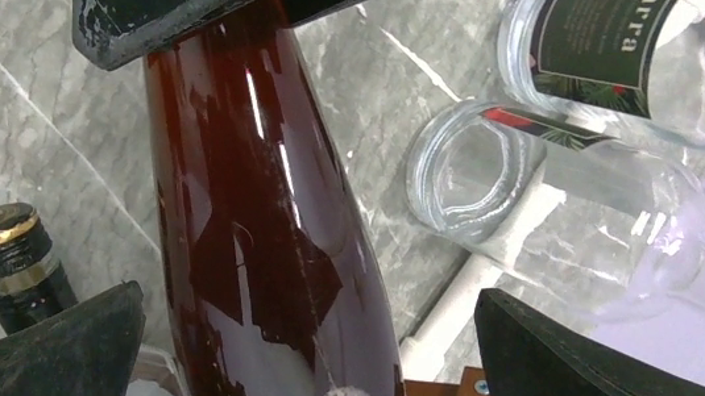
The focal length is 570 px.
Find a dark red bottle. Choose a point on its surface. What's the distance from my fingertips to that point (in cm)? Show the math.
Where the fingertips would meet: pixel (304, 300), depth ~ 14.9 cm
Dark red bottle: pixel (280, 311), depth ~ 15.7 cm
Ahead = object depth - fingertip depth = 15.7 - 14.9 = 0.8 cm
Right of the fingertips ~ -0.7 cm
Down from the fingertips ~ 0.4 cm
Distance = sqrt(ahead**2 + right**2 + down**2) = sqrt(0.8**2 + (-0.7)**2 + 0.4**2) = 1.1 cm
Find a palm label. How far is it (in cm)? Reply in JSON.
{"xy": [597, 30], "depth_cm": 29.6}
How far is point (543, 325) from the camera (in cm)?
11.1
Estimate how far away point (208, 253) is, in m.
0.153
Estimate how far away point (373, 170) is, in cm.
36.4
